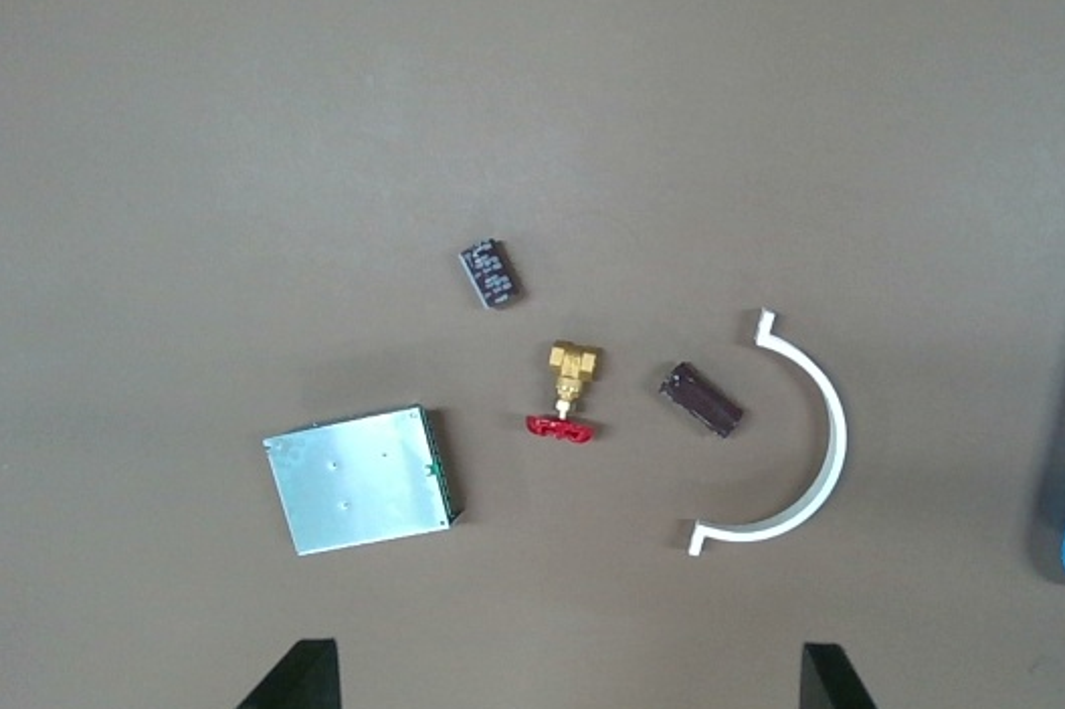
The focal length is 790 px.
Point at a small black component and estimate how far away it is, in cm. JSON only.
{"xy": [686, 386], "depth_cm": 59.4}
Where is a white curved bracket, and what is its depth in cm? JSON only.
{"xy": [817, 493], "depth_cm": 59.8}
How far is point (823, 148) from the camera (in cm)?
57.6
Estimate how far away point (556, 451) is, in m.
0.630
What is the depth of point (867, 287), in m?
0.591
